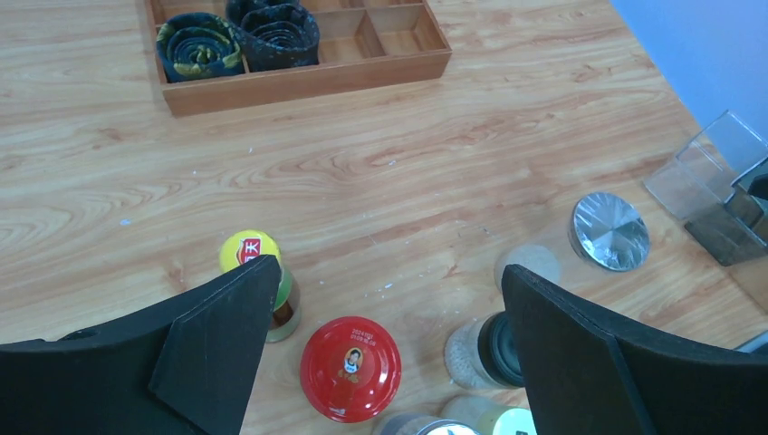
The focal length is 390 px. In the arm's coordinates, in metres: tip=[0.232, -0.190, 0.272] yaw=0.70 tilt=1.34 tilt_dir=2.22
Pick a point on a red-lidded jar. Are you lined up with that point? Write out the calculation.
Red-lidded jar: at (350, 358)
Going straight down, the gripper lands at: (352, 330)
Gap right in the image ≈ -0.001 m
Gap up in the image ≈ -0.018 m
Image right, in the arm's axes = (cos(yaw), sin(yaw)) = (cos(0.70), sin(0.70)) = (0.765, 0.644)
Image up, in the arm's axes = (-sin(yaw), cos(yaw)) = (-0.644, 0.765)
Move = gap right × image right + gap up × image up = -0.001 × (0.765, 0.644) + (-0.018) × (-0.644, 0.765) = (0.011, -0.014) m
Goal = tip + move = (0.232, -0.190) + (0.011, -0.014) = (0.243, -0.204) m
Distance to move = √(0.011² + (-0.014)²) = 0.018 m
Lined up (within 0.02 m)? 0.018 < 0.02, so yes
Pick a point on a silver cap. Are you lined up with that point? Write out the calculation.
Silver cap: at (609, 231)
Going straight down, the gripper lands at: (352, 330)
Gap right in the image ≈ 0.198 m
Gap up in the image ≈ 0.084 m
Image right, in the arm's axes = (cos(yaw), sin(yaw)) = (cos(0.70), sin(0.70)) = (0.765, 0.644)
Image up, in the arm's axes = (-sin(yaw), cos(yaw)) = (-0.644, 0.765)
Move = gap right × image right + gap up × image up = 0.198 × (0.765, 0.644) + 0.084 × (-0.644, 0.765) = (0.097, 0.192) m
Goal = tip + move = (0.232, -0.190) + (0.097, 0.192) = (0.329, 0.002) m
Distance to move = √(0.097² + 0.192²) = 0.215 m
Lined up (within 0.02 m)? 0.215 ≥ 0.02, so no
